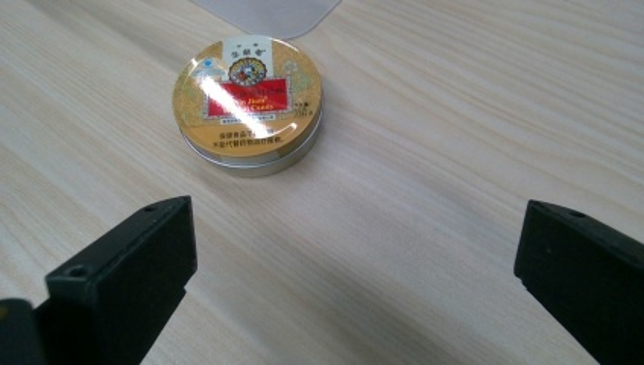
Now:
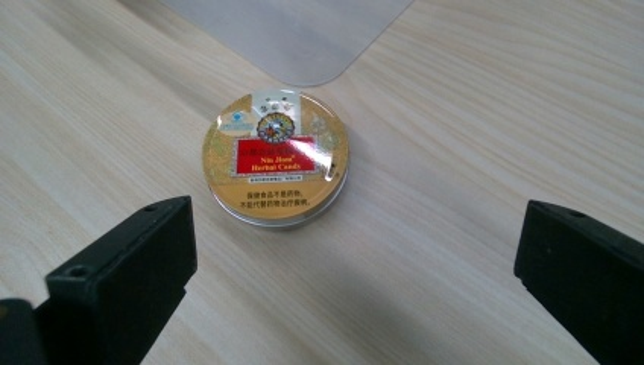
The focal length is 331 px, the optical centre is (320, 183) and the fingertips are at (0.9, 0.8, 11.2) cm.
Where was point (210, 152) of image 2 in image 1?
[181, 97]
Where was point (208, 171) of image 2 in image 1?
[179, 115]
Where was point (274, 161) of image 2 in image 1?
[246, 103]
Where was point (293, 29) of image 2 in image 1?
out of view
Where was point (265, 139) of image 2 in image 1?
[236, 82]
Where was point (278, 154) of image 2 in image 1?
[250, 96]
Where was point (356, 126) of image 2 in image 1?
[330, 75]
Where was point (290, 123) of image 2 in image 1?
[262, 67]
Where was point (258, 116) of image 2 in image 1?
[230, 61]
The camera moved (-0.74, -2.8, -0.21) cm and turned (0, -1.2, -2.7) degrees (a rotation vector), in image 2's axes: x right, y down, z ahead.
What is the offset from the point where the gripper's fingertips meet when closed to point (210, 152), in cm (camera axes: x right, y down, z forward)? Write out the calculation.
In image 1: (181, 97)
Lens distortion: small
With the camera's turn undone = (181, 97) rotated by (0, 1.2, 2.7) degrees = (193, 91)
Disparity in y = 91 − 152 = -61 px
Pixels from centre = 91 − 183 = -92 px
Depth = (focal length × move down − pixels from centre × move ahead) / disparity = (331 × (-2.8) − (-92) × (-0.21)) / (-61) = (-926.8 − 19.32) / (-61) = -946.12 / (-61) = 15.5 cm
Right of the camera = (x − centre x) × depth / focal length = (210 − 320) × 15.5 / 331 = -5.2 cm
Down from the camera = (y − centre y) × depth / focal length = (152 − 183) × 15.5 / 331 = -1.5 cm
From the fingertips = (right, down, depth) − fingertips = (-5.2, -1.5, 15.5) − (0.9, 0.8, 11.2) = (-6.1, -2.3, 4.3) cm
Is that point where the fingertips would close? no
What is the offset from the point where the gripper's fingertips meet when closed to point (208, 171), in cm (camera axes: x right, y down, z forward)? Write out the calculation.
In image 1: (179, 115)
Lens distortion: small
With the camera's turn undone = (179, 115) rotated by (0, 1.2, 2.7) degrees = (190, 109)
Disparity in y = 109 − 171 = -62 px
Pixels from centre = 109 − 183 = -74 px
Depth = (focal length × move down − pixels from centre × move ahead) / disparity = (331 × (-2.8) − (-74) × (-0.21)) / (-62) = (-926.8 − 15.54) / (-62) = -942.34 / (-62) = 15.2 cm
Right of the camera = (x − centre x) × depth / focal length = (208 − 320) × 15.2 / 331 = -5.1 cm
Down from the camera = (y − centre y) × depth / focal length = (171 − 183) × 15.2 / 331 = -0.6 cm
From the fingertips = (right, down, depth) − fingertips = (-5.1, -0.6, 15.2) − (0.9, 0.8, 11.2) = (-6.0, -1.4, 4.0) cm
Is that point where the fingertips would close? no
